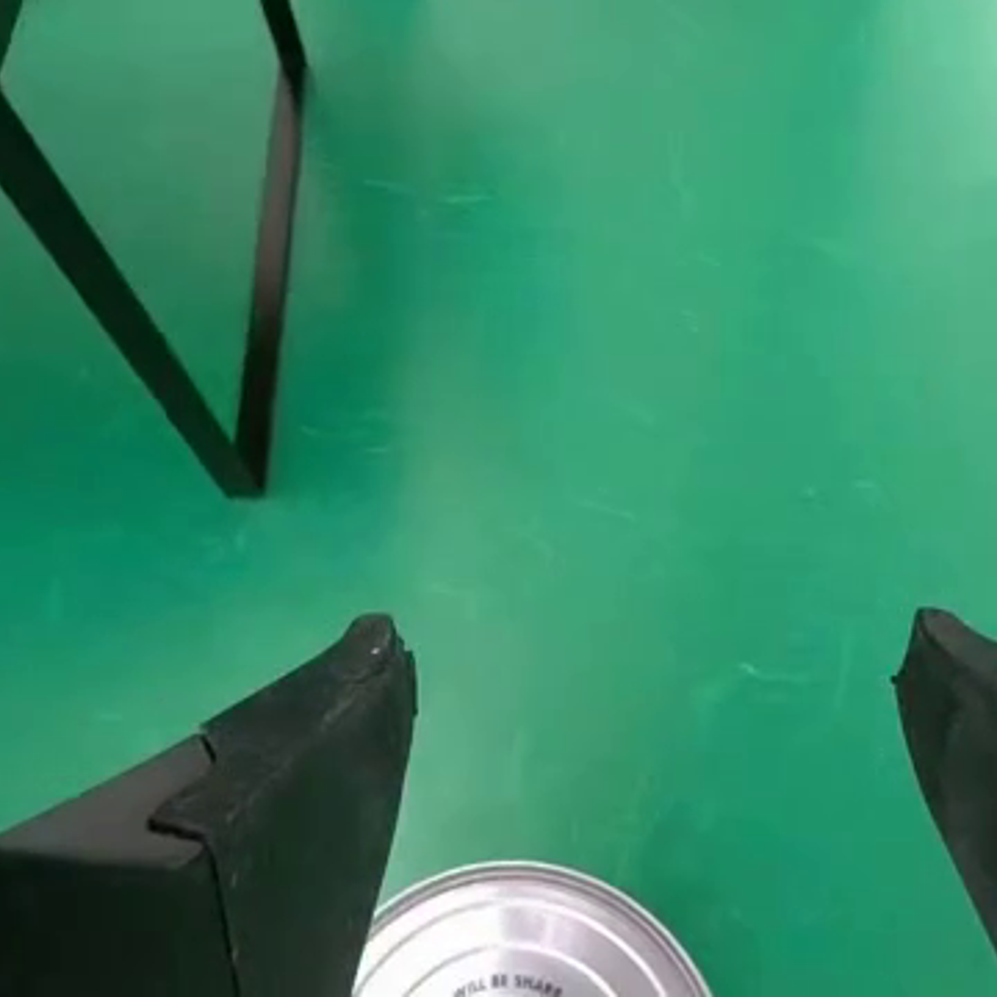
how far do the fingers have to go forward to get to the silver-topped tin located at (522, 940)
3.7 centimeters

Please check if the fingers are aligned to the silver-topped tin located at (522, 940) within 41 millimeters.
no

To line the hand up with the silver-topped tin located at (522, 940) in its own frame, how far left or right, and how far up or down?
left by 2.0 centimeters and down by 8.2 centimeters

